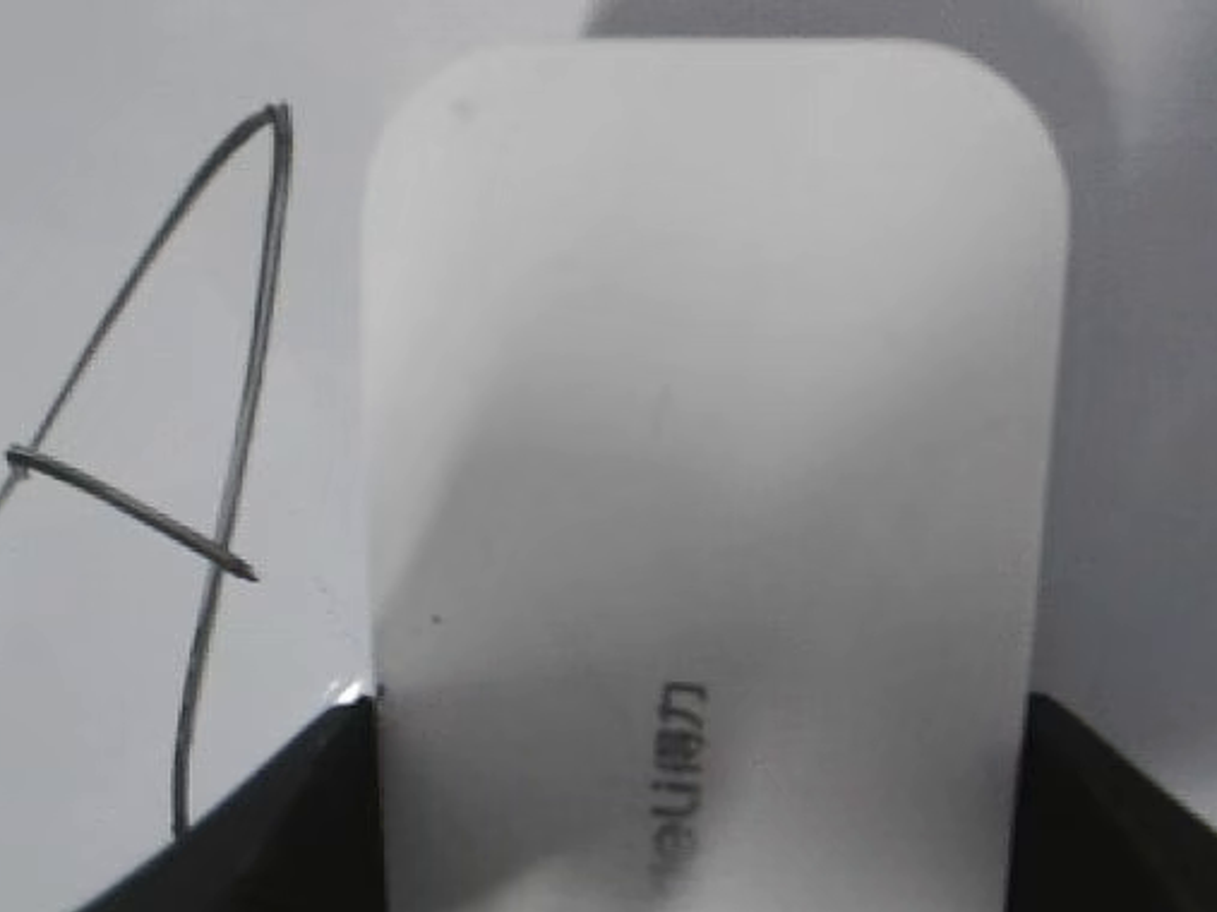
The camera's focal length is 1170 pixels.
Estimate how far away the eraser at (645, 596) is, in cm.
10.6
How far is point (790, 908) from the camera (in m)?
0.112
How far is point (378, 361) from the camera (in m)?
0.105
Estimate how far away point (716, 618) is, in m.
0.105
